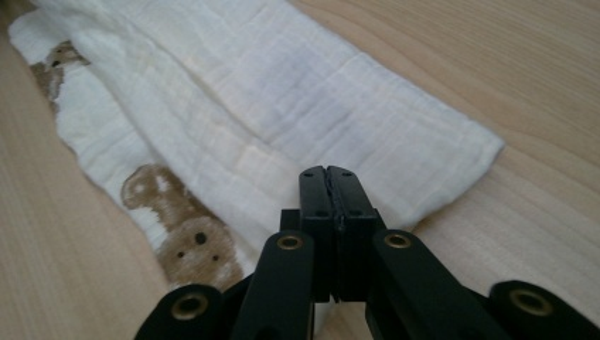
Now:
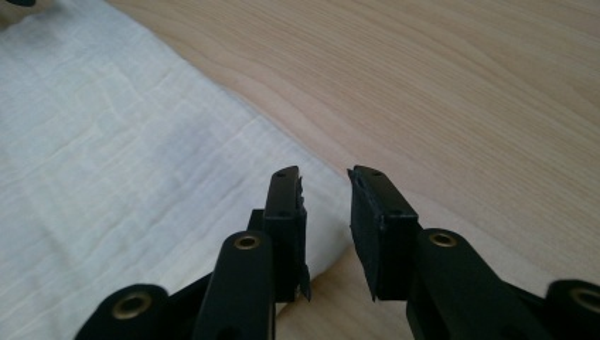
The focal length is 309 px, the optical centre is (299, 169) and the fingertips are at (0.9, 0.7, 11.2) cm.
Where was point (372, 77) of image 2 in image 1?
[480, 18]
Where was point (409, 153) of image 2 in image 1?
[526, 97]
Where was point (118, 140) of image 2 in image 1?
[215, 74]
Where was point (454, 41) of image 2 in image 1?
out of view
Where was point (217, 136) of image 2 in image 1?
[318, 71]
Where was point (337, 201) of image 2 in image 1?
[459, 135]
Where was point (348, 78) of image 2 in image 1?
[453, 19]
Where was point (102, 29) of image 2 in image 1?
out of view
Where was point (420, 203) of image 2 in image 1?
[542, 147]
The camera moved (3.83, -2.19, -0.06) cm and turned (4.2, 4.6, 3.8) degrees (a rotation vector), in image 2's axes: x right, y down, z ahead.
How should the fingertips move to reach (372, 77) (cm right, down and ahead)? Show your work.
Same point in image 1: (480, 18)
Lens distortion: small
Corrected for the turn = (480, 18) rotated by (-4.2, -4.6, -3.8) degrees = (434, 41)
Shift in x = 434 - 372 = 62 px
Pixels from centre = 434 - 299 = 135 px
Depth = (focal length * move right - pixels from centre * move ahead) / shift = (309 * 3.83 - 135 * (-0.06)) / 62 = (1183.47 - (-8.1)) / 62 = 1191.57 / 62 = 19.2 cm
Right of the camera = (x - centre x) * depth / focal length = (372 - 299) * 19.2 / 309 = 4.5 cm
Down from the camera = (y - centre y) * depth / focal length = (77 - 169) * 19.2 / 309 = -5.7 cm
From the fingertips = (right, down, depth) - fingertips = (4.5, -5.7, 19.2) - (0.9, 0.7, 11.2) = (3.6, -6.4, 8.0) cm
Would the fingertips close on that exact spot? no
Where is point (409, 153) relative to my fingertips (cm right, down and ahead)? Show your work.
Same point in image 1: (526, 97)
Lens distortion: small
Corrected for the turn = (526, 97) rotated by (-4.2, -4.6, -3.8) degrees = (483, 111)
Shift in x = 483 - 409 = 74 px
Pixels from centre = 483 - 299 = 184 px
Depth = (focal length * move right - pixels from centre * move ahead) / shift = (309 * 3.83 - 184 * (-0.06)) / 74 = (1183.47 - (-11.04)) / 74 = 1194.51 / 74 = 16.1 cm
Right of the camera = (x - centre x) * depth / focal length = (409 - 299) * 16.1 / 309 = 5.7 cm
Down from the camera = (y - centre y) * depth / focal length = (153 - 169) * 16.1 / 309 = -0.8 cm
From the fingertips = (right, down, depth) - fingertips = (5.7, -0.8, 16.1) - (0.9, 0.7, 11.2) = (4.8, -1.5, 4.9) cm
Would the fingertips close on that exact spot? no
